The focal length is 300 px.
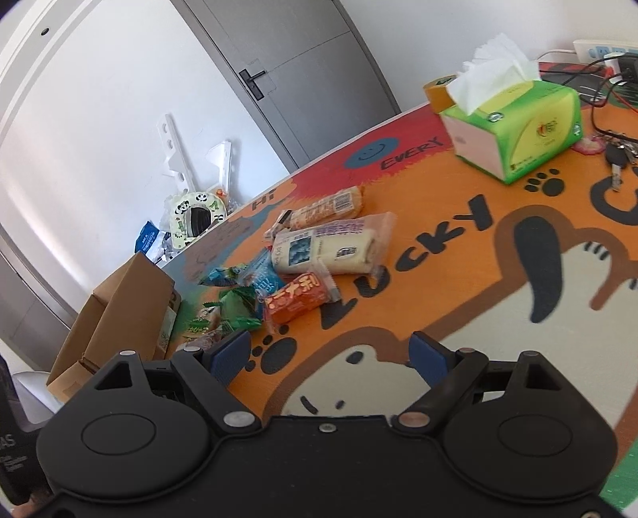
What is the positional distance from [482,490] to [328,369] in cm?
16.5

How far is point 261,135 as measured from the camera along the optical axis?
1743 millimetres

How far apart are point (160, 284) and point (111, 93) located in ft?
6.380

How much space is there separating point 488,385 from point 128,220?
7.811ft

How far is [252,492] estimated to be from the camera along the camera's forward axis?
0.037 m

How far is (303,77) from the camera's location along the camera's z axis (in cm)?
158.6

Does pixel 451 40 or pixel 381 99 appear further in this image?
pixel 381 99

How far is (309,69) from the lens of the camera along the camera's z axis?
5.128 feet

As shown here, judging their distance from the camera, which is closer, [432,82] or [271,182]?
[432,82]

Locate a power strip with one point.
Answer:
[605, 49]

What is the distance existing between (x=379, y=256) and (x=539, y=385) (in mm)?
177

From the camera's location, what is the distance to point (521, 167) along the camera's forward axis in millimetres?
213

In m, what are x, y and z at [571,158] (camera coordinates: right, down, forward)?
(0.235, -0.100, 0.201)

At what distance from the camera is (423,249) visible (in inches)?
9.03

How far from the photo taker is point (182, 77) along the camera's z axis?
142.6 centimetres

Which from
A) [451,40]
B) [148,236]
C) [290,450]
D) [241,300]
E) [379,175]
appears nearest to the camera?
[290,450]

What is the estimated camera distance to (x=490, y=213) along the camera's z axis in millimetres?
216

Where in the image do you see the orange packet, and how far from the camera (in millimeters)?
(297, 301), 236 millimeters

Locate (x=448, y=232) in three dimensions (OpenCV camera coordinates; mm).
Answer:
(98, -25, 228)
